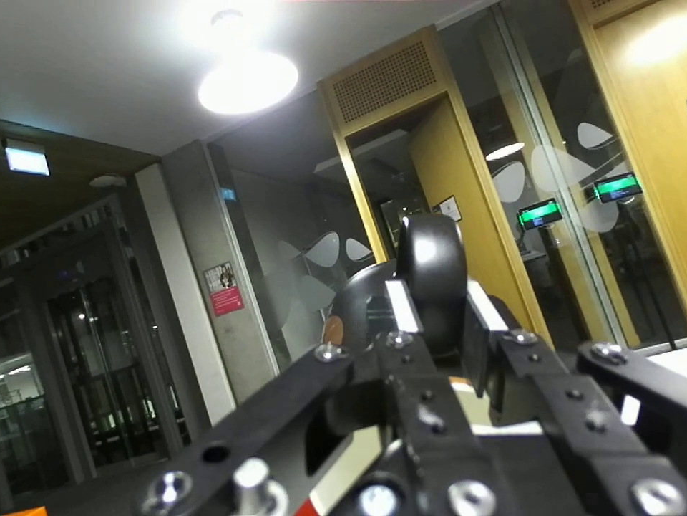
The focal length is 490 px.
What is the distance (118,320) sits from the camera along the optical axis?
202.48 inches

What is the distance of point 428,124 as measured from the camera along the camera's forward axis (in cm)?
415.4

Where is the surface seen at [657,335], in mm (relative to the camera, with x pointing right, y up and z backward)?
(2256, -553, -3549)

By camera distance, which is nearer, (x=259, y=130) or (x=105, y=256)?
(x=259, y=130)

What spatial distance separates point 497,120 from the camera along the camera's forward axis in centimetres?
404.1

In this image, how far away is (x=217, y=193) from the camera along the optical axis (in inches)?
173.74

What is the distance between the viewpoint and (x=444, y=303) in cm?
15.5

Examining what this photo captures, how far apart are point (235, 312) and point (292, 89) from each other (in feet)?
6.495

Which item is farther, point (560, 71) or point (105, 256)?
point (105, 256)

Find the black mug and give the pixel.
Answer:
(359, 316)

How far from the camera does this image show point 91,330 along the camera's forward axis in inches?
206.93

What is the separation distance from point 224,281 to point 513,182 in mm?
2585

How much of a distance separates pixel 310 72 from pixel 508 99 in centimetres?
157.9

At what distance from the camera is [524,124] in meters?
3.837

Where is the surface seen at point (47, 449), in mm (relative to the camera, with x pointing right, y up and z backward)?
(-3245, -2101, -5344)

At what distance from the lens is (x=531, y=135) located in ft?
12.516

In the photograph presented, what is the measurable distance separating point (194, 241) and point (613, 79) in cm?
360.7

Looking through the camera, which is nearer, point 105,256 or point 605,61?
point 605,61
